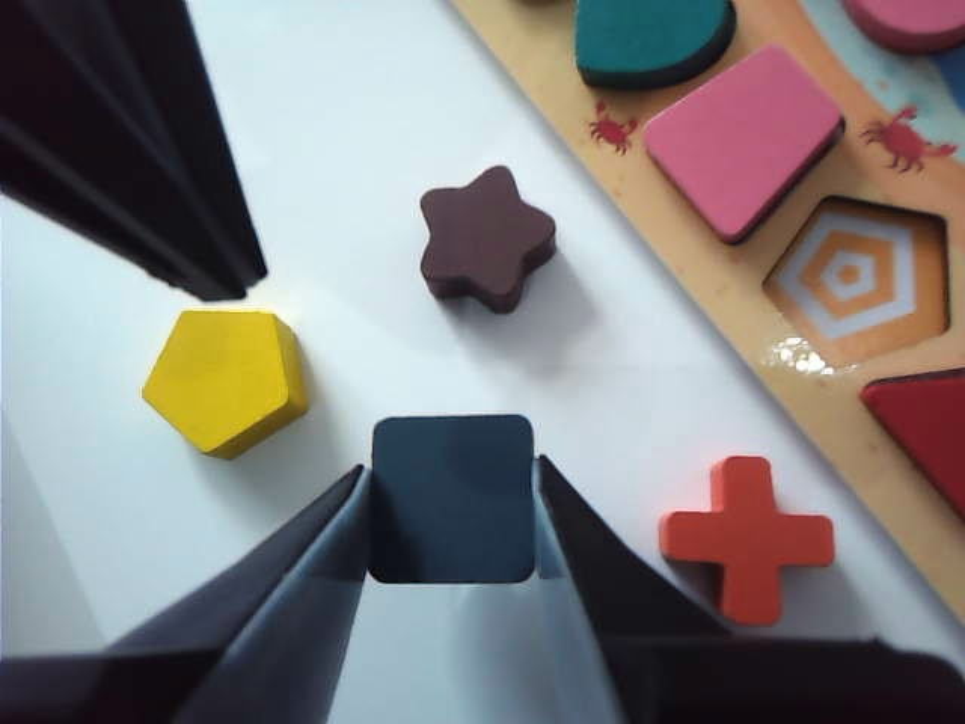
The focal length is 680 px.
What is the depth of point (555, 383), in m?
0.168
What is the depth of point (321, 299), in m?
0.178
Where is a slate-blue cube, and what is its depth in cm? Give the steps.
Position in the image: (453, 498)
Edge pixels: (452, 417), (452, 584)
Size in the image = 584 - 417 = 167 px
Real size ~ 2.7 cm
Distance = focal length * real size / size in the image = 680 * 2.7 / 167 = 11.0 cm
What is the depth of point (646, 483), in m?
0.162
